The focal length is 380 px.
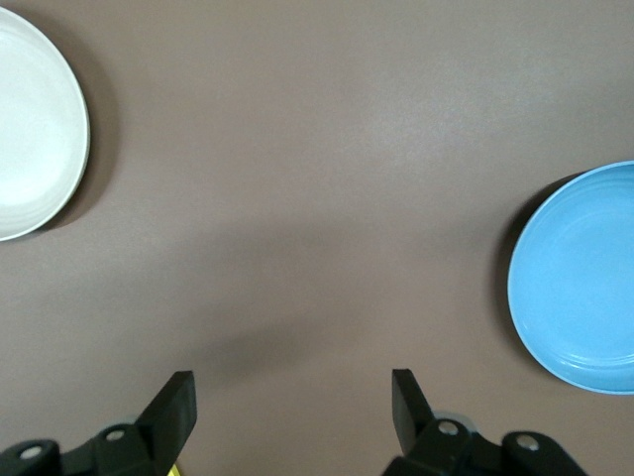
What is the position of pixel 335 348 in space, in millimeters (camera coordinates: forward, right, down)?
(359, 15, 102)

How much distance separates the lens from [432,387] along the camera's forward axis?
36.0cm

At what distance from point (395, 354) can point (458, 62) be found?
0.263 metres

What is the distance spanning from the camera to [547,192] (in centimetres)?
33.1

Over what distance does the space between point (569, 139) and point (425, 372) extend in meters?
0.242

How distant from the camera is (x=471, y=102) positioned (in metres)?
0.325

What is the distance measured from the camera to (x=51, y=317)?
368 millimetres

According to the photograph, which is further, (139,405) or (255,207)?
(139,405)

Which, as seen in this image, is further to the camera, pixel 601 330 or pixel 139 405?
pixel 139 405

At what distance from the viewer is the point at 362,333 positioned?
0.356 metres

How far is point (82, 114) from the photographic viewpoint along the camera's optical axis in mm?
321

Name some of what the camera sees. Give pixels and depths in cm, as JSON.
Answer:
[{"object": "blue plate", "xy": [580, 283], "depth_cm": 33.4}, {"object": "cream-white plate", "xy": [35, 130], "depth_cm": 34.0}]

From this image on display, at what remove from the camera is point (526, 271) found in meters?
0.331

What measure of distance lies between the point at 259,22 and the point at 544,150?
26.8 centimetres

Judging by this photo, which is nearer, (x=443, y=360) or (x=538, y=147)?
(x=538, y=147)

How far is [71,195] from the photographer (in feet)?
1.151

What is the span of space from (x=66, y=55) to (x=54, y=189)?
0.119m

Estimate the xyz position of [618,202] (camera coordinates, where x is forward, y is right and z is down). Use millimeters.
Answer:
(324, 255, -32)
